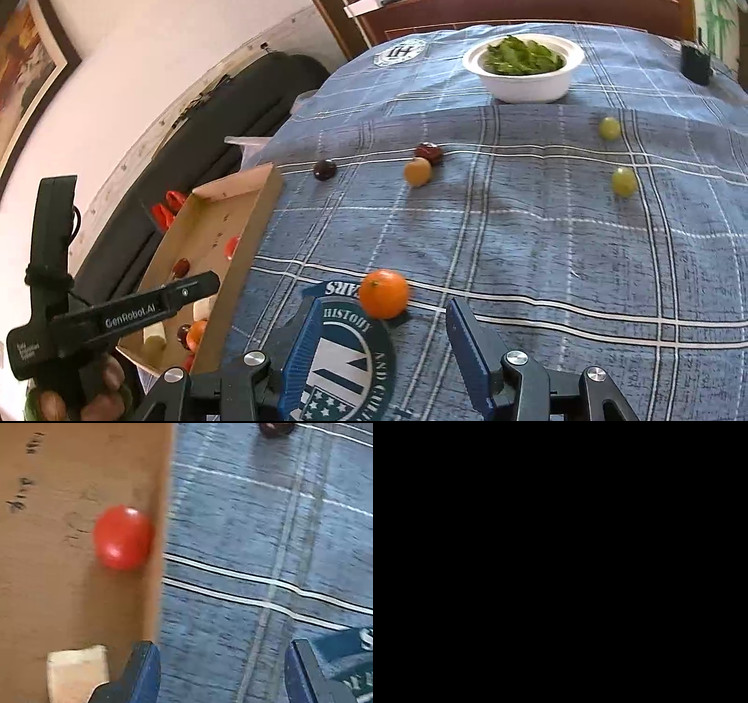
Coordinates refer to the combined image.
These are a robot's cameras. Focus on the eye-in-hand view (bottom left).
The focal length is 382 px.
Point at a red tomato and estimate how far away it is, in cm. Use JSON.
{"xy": [123, 537], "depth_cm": 18.8}
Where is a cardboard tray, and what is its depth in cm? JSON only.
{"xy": [5, 443], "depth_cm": 23.8}
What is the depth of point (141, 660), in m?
0.10
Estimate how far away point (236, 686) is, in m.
0.18
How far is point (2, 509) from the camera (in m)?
0.21
